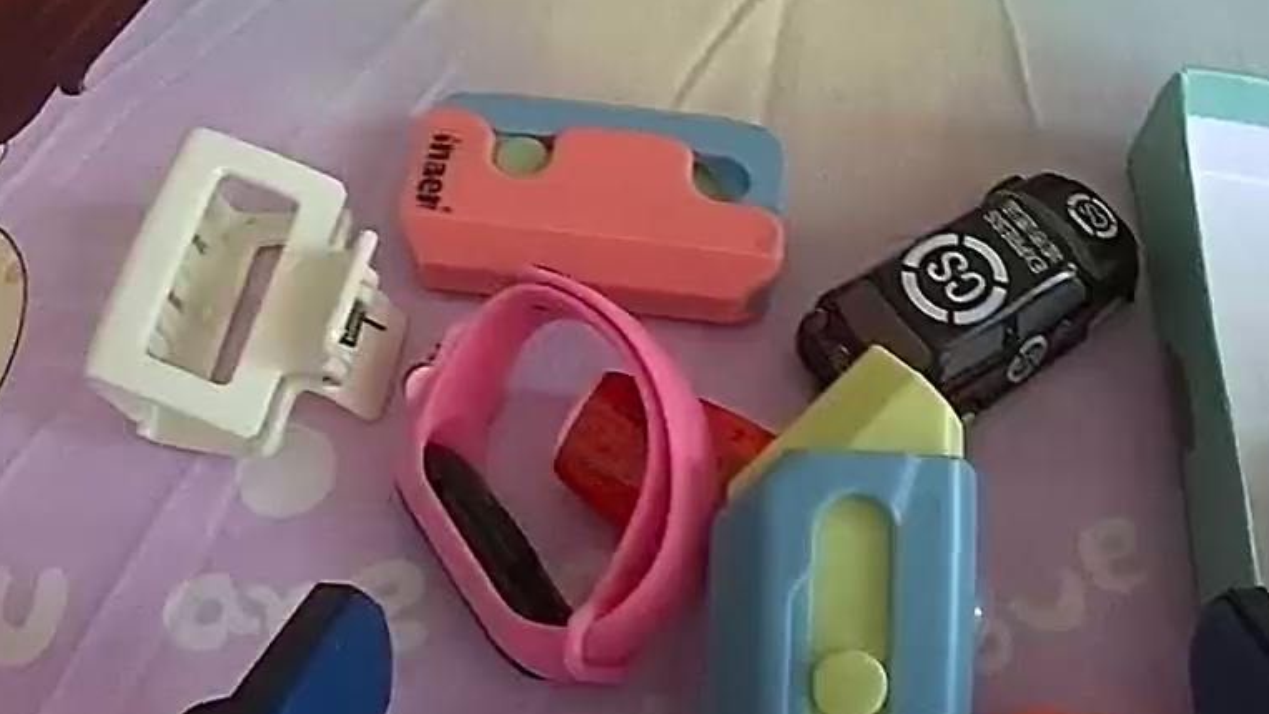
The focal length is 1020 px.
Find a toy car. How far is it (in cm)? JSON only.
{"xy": [987, 298], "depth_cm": 17.1}
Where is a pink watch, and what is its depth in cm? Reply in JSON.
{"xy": [581, 643], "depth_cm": 13.9}
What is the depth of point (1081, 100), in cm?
23.3
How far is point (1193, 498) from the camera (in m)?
0.18
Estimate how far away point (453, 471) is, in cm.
16.1
